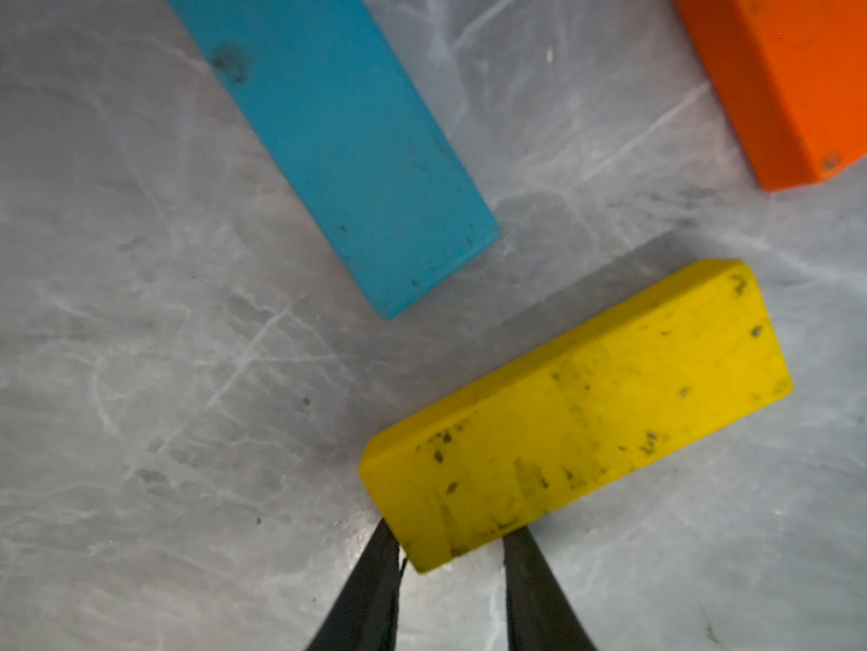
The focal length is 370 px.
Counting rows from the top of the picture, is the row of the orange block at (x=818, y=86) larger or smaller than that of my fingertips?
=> smaller
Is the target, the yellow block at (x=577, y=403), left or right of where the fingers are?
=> right
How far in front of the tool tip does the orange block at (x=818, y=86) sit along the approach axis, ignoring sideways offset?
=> 1.9 cm
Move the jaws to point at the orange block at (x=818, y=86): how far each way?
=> right: 6.8 cm, up: 9.4 cm
